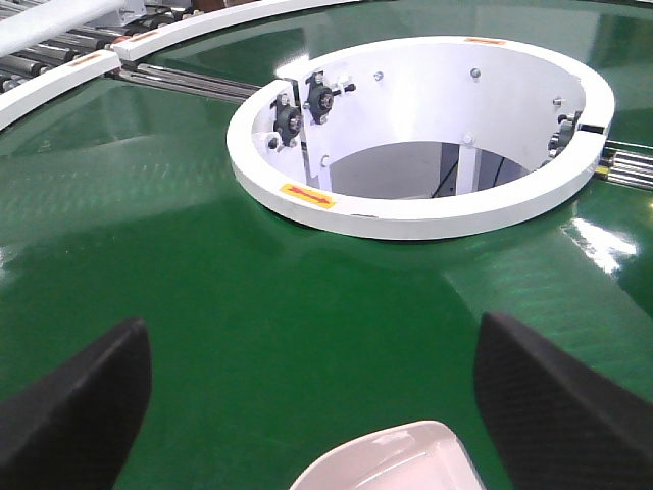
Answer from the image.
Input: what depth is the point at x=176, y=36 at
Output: About 1.329 metres
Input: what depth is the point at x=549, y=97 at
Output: About 0.886 metres
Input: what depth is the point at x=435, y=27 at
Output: About 1.244 metres
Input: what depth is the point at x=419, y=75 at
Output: About 1.066 metres
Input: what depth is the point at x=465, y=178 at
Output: About 1.124 metres
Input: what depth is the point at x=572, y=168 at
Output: About 0.621 metres
